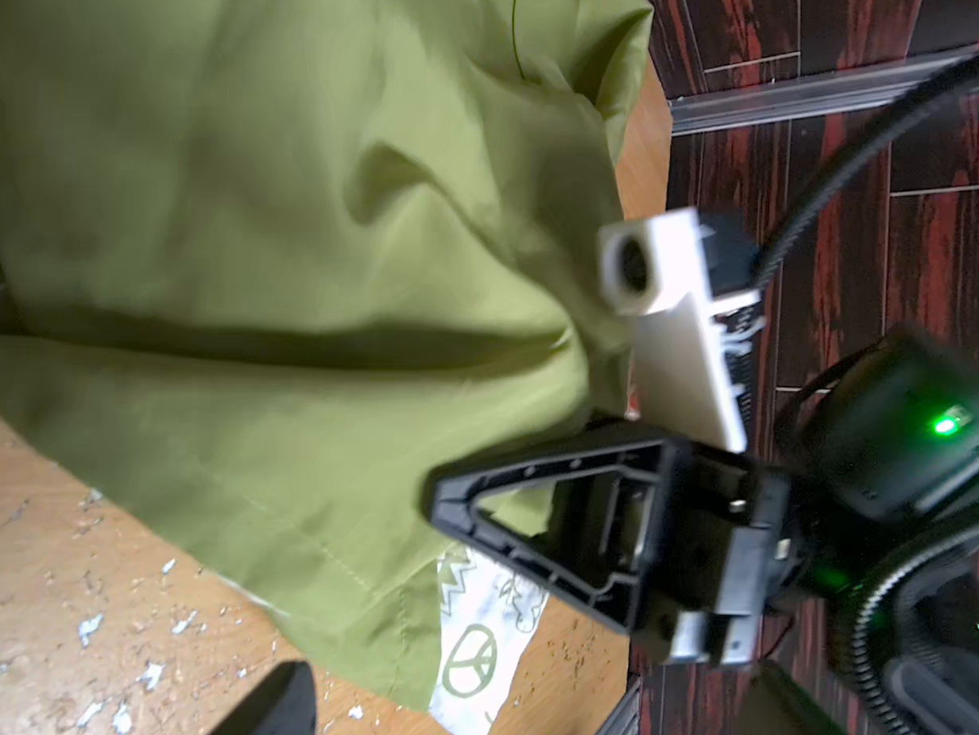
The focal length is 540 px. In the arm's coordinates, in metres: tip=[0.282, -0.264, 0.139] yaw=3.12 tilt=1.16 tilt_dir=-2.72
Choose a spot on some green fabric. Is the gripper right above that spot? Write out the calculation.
Green fabric: at (298, 161)
Going straight down, the gripper lands at: (100, 571)
Error right in the image ≈ 0.016 m
Error up in the image ≈ 0.100 m
Image right, in the arm's axes = (cos(yaw), sin(yaw)) = (cos(3.12), sin(3.12)) = (-1.000, 0.022)
Image up, in the arm's axes = (-sin(yaw), cos(yaw)) = (-0.022, -1.000)
Move = error right · image right + error up · image up = 0.016 · (-1.000, 0.022) + 0.100 · (-0.022, -1.000) = (-0.018, -0.100) m
Goal = tip + move = (0.282, -0.264) + (-0.018, -0.100) = (0.264, -0.364) m
Distance to move = √((-0.018)² + (-0.100)²) = 0.102 m
Lined up (within 0.02 m)? 0.102 ≥ 0.02, so no
